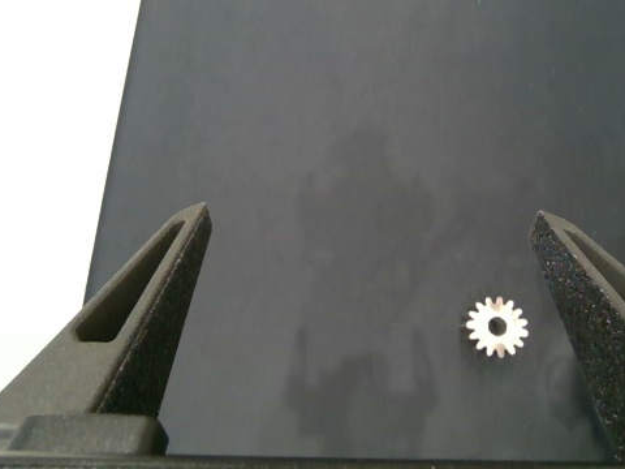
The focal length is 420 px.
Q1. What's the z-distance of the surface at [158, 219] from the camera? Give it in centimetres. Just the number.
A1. 44.6

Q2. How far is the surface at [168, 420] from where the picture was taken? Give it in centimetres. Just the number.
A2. 39.4

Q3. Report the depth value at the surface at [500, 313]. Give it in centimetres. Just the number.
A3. 38.0

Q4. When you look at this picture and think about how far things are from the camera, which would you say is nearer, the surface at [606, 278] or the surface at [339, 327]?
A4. surface at [606, 278]

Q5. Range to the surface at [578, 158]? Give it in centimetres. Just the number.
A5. 41.2

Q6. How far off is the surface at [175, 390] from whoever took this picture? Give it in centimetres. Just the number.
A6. 40.0

